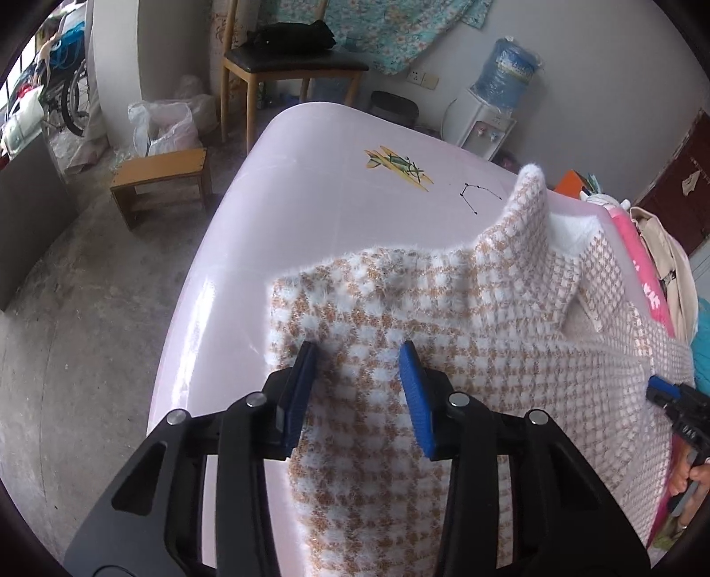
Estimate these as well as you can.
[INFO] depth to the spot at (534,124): 1.227 metres
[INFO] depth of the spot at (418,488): 0.095 metres
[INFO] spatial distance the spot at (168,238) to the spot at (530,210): 0.836 metres
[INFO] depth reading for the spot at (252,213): 0.176 metres
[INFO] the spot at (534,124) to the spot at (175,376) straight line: 1.962 metres
